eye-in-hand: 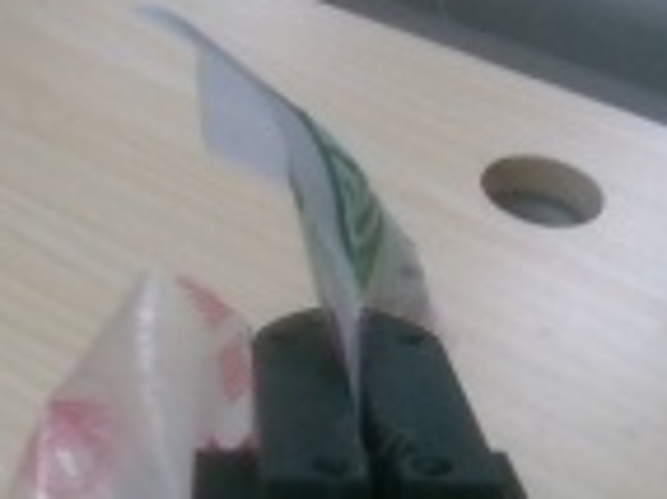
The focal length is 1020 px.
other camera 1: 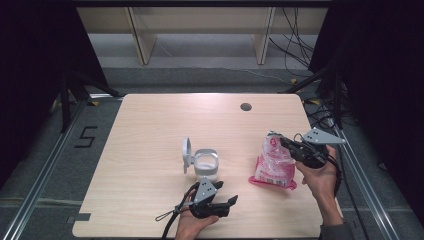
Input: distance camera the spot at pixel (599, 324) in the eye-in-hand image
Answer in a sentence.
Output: The spot at pixel (599, 324) in the eye-in-hand image sits 36.8 centimetres from the camera.
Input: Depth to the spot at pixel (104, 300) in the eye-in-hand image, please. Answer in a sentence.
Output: Seen from the camera, the spot at pixel (104, 300) in the eye-in-hand image lies at a depth of 34.6 centimetres.
